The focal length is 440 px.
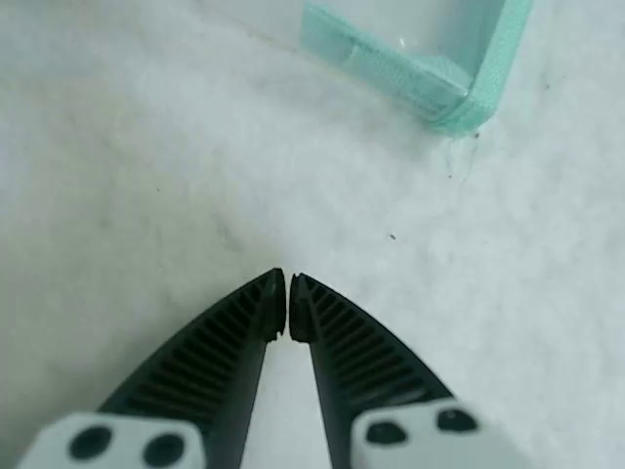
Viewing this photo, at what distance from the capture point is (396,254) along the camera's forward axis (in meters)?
0.177

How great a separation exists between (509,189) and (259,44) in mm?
121

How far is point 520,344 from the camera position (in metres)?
0.187

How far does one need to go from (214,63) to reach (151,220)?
2.56 inches

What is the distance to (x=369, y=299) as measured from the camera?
0.175 m

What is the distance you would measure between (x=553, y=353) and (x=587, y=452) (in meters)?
0.046

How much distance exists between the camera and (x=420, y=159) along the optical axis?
0.600 ft

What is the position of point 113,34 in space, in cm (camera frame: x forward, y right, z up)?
(16.4, -7.7, 7.4)

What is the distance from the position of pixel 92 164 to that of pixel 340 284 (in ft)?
0.332

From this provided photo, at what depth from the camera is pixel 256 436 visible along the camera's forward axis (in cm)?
16.0

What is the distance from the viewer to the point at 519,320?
0.188 m

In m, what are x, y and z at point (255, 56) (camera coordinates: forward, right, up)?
(0.173, -0.026, 0.070)

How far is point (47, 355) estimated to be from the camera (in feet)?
0.491

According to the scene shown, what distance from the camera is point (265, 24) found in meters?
0.174

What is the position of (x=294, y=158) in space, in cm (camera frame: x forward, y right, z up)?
(17.3, -1.1, 3.0)

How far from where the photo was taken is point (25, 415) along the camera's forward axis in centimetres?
14.8

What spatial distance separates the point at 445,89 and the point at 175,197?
0.109 metres
